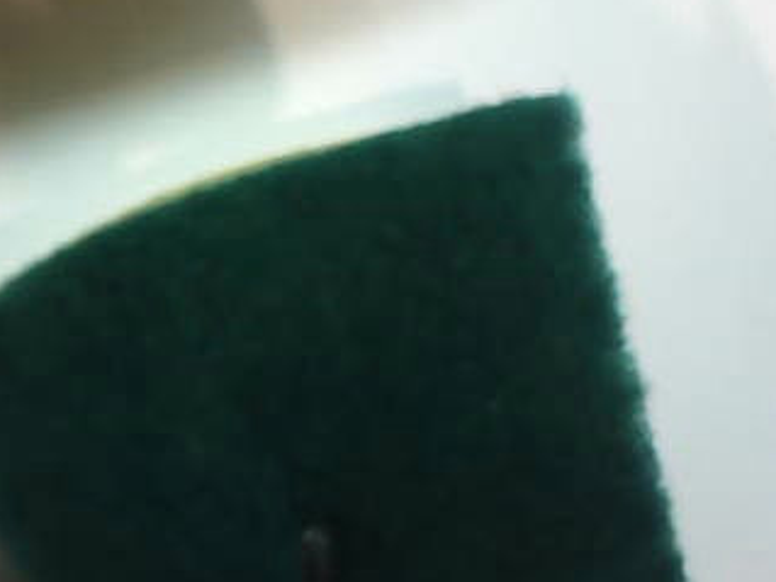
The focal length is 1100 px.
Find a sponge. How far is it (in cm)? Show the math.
Pixel: (358, 342)
Edge pixels: (13, 561), (641, 405)
Size in pixels = sqrt((641 - 13)^2 + (561 - 405)^2) = 647 px
Physical size ≈ 5.6 cm
Depth = focal length * physical size / size in pixels = 1100 * 5.6 / 647 = 9.5 cm
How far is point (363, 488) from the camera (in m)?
0.09
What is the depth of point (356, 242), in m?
0.09
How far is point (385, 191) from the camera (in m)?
0.09
